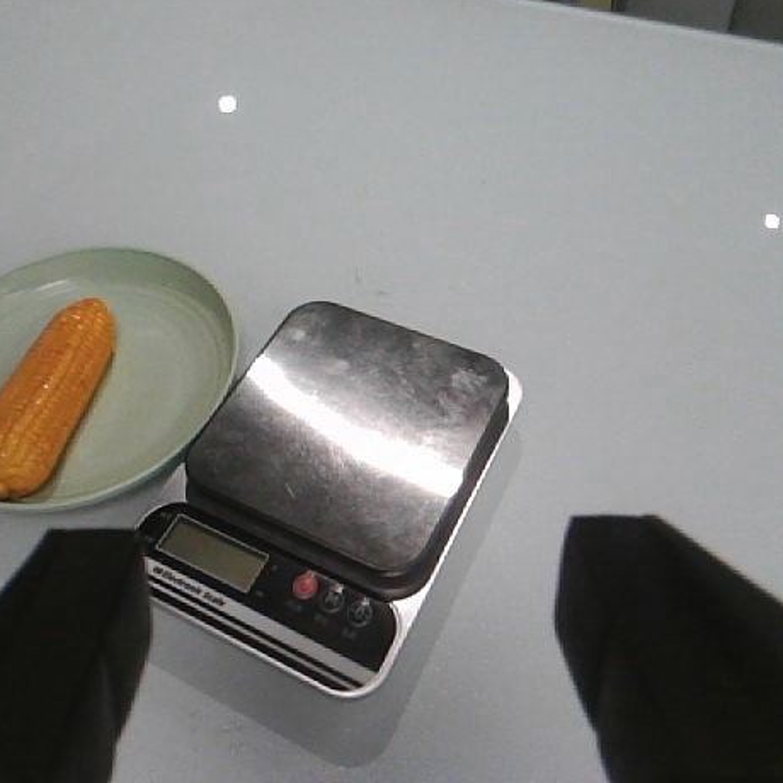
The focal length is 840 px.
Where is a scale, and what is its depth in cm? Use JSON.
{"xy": [302, 526], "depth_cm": 40.0}
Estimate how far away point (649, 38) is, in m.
0.728
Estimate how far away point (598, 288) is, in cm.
54.2
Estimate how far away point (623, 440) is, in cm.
46.6
